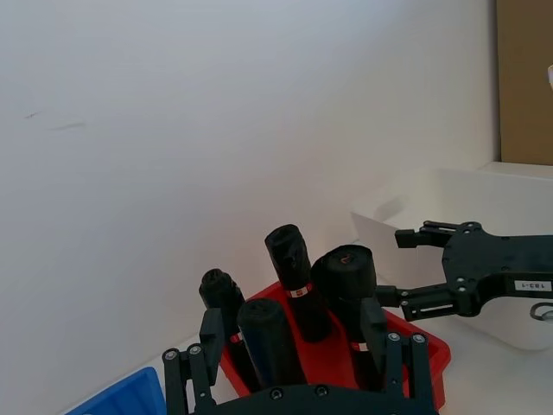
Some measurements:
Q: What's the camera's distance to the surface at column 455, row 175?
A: 55.3 centimeters
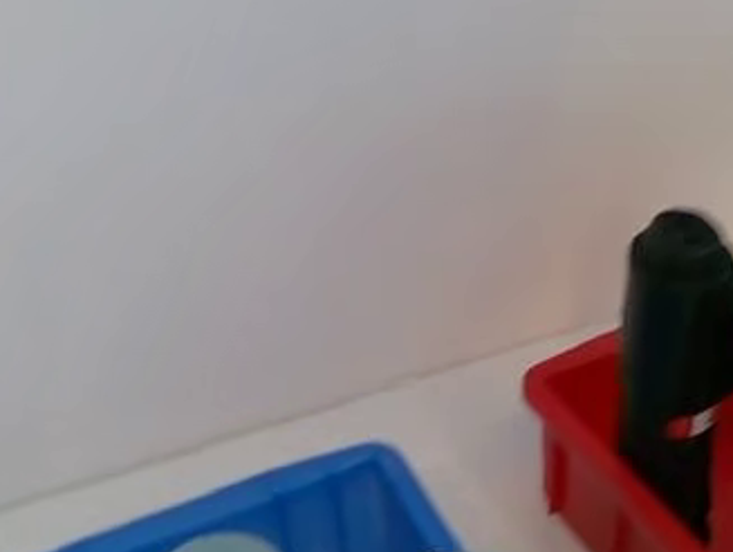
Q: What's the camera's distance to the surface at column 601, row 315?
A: 52.5 centimeters
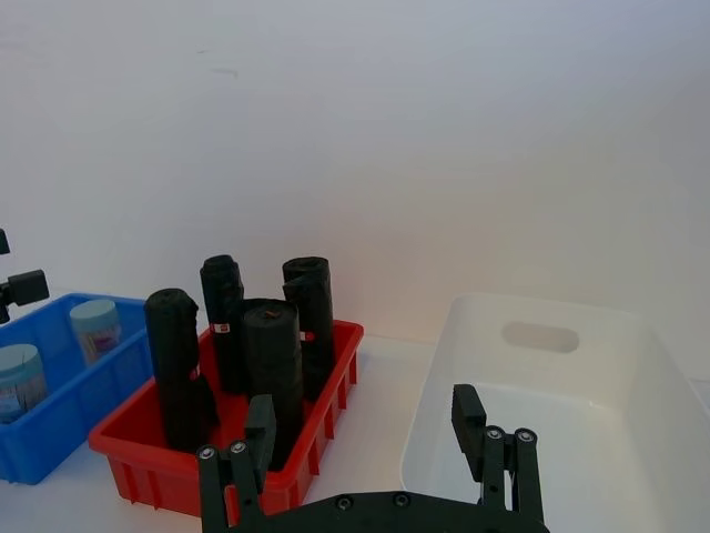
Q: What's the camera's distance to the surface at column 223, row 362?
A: 48.6 centimeters
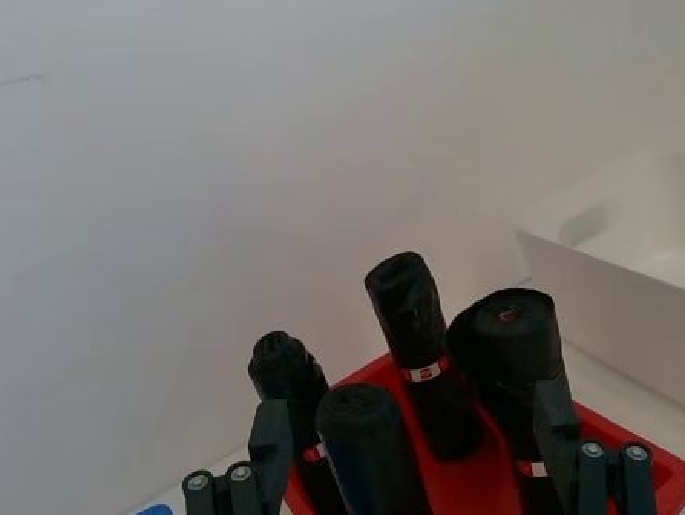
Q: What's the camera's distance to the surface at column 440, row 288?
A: 61.6 centimeters
